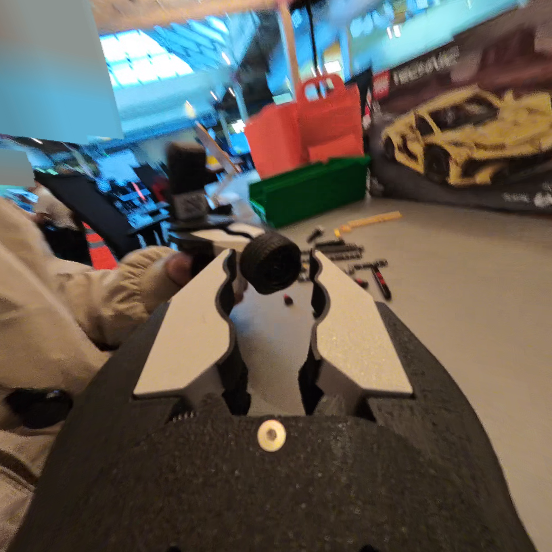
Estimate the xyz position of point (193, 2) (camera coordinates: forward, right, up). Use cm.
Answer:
(360.1, -128.5, 424.9)

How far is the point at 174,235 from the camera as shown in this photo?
0.23 metres

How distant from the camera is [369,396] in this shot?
0.06 metres

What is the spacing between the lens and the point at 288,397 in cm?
20.6

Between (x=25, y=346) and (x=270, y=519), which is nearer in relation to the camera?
(x=270, y=519)

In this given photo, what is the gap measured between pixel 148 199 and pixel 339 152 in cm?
466.1

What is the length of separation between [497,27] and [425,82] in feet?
0.34

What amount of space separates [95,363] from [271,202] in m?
0.44

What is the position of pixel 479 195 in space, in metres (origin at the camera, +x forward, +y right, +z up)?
(0.407, 0.358, 0.142)

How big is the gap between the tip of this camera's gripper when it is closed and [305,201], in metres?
0.46

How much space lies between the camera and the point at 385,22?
3.99 meters

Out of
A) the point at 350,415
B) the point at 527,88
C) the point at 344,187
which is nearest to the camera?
the point at 350,415

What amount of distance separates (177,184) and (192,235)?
2.90 inches

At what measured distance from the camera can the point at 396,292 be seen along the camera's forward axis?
285 mm

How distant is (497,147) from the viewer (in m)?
0.36

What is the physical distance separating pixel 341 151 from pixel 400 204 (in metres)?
0.36

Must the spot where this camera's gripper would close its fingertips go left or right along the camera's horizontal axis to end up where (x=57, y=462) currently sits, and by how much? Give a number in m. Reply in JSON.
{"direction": "left", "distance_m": 0.045}

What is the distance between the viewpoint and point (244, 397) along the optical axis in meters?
0.21

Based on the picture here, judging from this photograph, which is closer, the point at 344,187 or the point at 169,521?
the point at 169,521

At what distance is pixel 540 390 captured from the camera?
0.539 ft

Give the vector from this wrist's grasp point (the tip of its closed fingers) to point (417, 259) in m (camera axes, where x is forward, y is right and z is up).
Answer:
(0.183, 0.205, 0.009)

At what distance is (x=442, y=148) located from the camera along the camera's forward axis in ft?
1.40

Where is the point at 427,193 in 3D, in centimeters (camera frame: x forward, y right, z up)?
(48.4, 31.7, 17.2)

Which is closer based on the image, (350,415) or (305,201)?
(350,415)

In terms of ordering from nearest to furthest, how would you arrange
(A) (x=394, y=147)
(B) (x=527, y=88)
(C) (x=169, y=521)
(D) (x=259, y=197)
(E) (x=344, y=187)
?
(C) (x=169, y=521) → (B) (x=527, y=88) → (A) (x=394, y=147) → (E) (x=344, y=187) → (D) (x=259, y=197)

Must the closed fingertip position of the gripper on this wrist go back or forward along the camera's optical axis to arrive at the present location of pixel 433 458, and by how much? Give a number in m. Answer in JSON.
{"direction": "back", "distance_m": 0.103}

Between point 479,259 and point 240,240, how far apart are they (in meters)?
0.31
